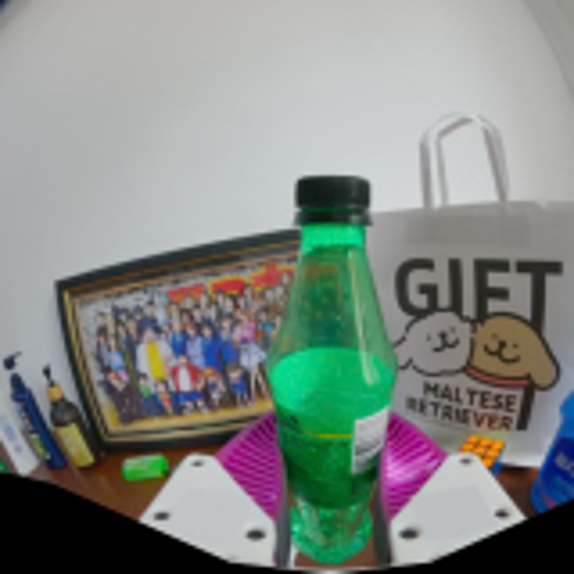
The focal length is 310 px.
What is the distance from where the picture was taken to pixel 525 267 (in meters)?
0.260

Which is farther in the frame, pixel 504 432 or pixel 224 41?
pixel 224 41

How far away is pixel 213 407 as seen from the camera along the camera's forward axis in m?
0.527

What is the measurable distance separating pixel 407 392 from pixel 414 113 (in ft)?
1.907

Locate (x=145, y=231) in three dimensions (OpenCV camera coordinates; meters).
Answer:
(-0.274, -0.105, 0.551)

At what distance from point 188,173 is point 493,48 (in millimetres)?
942

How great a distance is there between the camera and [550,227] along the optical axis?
22.7 cm

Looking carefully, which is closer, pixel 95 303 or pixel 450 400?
pixel 450 400

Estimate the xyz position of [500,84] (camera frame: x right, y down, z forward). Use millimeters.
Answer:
(581, -593, 591)

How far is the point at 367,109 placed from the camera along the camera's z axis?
1.870 ft

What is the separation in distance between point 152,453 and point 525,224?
0.687 metres

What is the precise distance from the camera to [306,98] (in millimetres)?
554

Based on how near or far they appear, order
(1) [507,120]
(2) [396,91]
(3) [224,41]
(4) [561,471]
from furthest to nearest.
(1) [507,120] > (2) [396,91] > (3) [224,41] > (4) [561,471]

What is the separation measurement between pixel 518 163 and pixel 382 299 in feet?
2.074

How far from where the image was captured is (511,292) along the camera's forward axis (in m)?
0.278

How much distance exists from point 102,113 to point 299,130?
1.444 ft

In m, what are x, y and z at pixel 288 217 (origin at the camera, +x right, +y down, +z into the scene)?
(0.001, -0.131, 0.581)

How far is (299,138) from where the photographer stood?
56.3 centimetres

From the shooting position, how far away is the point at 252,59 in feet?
1.729

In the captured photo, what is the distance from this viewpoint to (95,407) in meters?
0.498

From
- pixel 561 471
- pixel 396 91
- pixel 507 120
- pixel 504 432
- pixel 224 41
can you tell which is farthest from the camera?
pixel 507 120

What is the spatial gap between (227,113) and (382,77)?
348 mm

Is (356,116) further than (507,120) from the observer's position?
No
